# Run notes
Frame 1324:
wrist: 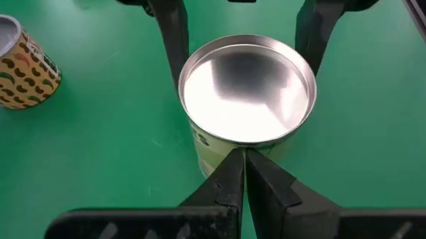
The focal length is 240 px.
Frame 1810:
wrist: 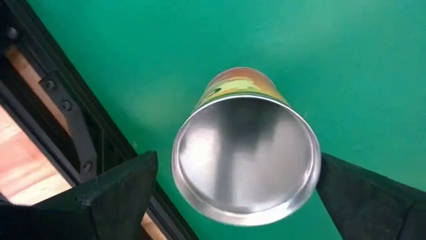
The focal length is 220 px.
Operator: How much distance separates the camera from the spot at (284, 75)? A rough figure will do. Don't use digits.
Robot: seventeen centimetres
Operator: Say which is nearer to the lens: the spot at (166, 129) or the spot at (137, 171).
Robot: the spot at (137, 171)
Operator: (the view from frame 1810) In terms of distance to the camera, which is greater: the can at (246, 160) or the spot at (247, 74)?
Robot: the spot at (247, 74)
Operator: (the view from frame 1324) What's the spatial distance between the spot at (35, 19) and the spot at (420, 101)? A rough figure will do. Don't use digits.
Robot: forty-four centimetres
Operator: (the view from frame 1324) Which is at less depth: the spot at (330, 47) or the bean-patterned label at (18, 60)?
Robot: the bean-patterned label at (18, 60)
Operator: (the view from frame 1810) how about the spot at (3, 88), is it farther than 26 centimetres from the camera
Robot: no
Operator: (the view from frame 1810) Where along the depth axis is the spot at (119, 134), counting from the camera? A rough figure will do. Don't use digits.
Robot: twenty centimetres
